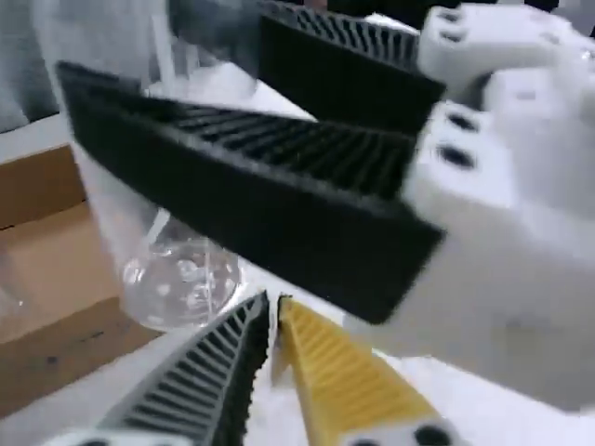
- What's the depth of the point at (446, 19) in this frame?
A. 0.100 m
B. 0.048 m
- A
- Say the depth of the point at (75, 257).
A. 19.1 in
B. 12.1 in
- B
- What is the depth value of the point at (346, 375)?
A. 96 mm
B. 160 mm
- A
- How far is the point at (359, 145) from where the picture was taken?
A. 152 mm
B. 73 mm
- B
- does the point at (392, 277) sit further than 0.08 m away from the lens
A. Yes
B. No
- B
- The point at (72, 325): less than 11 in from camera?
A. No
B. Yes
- B
